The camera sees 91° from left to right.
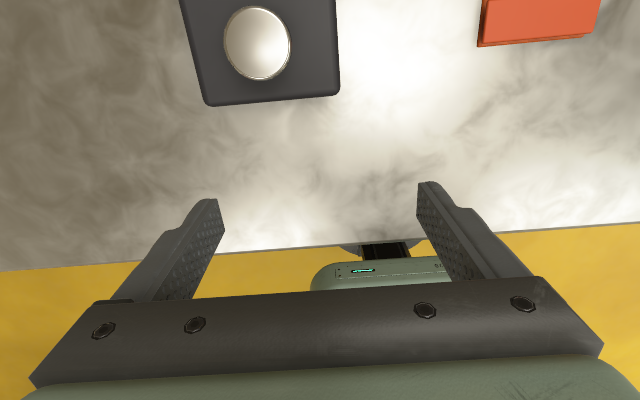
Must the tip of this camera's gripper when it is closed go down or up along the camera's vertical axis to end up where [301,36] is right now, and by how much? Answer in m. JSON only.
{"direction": "up", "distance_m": 0.174}

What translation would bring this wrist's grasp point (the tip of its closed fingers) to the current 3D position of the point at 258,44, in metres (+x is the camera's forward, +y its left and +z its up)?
(0.139, 0.058, 0.152)

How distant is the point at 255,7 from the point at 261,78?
61 mm

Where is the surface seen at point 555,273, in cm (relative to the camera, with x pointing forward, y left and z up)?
(149.6, -111.4, -34.8)

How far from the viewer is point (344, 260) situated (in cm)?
145.8

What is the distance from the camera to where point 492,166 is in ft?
1.422

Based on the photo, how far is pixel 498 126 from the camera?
16.09 inches

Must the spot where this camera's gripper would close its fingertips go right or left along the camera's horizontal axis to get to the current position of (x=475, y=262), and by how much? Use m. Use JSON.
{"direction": "right", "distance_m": 0.050}

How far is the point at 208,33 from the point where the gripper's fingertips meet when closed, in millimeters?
267

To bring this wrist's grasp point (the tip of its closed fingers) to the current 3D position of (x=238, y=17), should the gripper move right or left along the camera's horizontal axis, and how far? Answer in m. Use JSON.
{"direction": "left", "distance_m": 0.074}

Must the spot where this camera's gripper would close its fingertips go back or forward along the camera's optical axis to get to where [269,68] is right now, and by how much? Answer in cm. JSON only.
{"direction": "forward", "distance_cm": 14.8}

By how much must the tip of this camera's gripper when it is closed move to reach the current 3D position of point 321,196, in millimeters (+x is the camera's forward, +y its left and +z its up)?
(289, -3, 9)

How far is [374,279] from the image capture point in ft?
1.805

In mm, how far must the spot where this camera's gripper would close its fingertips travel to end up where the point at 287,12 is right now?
251

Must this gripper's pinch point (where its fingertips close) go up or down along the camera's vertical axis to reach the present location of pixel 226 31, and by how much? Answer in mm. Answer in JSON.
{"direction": "up", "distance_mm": 162}

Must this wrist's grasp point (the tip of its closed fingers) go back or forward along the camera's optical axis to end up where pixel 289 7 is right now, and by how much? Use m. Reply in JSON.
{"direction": "forward", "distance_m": 0.154}

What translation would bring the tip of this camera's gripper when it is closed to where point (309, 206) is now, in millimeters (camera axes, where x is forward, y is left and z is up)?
(297, 14, -6)

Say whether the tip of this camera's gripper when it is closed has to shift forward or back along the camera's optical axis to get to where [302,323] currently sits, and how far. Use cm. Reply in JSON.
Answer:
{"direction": "back", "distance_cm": 9.6}

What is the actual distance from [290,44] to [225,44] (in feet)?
0.204
